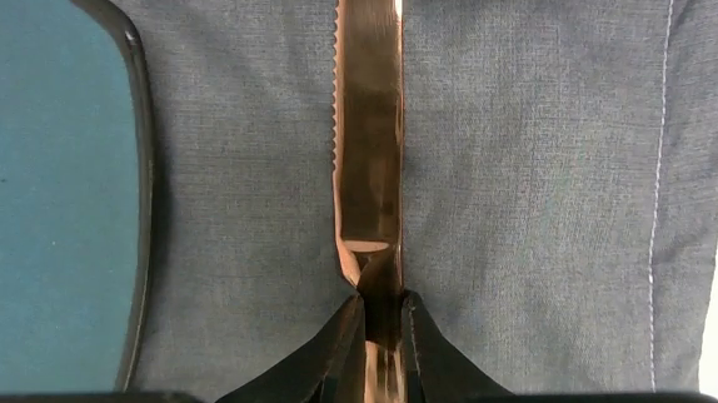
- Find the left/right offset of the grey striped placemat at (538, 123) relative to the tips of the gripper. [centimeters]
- Right 4.3 centimeters
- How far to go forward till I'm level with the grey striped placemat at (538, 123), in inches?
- 1.2 inches
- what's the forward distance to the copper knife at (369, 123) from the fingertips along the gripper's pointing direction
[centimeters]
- 2.4 centimeters
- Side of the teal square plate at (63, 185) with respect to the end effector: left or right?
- Left
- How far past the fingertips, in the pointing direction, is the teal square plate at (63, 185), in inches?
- 0.5 inches
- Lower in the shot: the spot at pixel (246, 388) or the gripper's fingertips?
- The spot at pixel (246, 388)
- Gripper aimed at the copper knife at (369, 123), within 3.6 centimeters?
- No
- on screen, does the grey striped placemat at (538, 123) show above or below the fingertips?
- Above
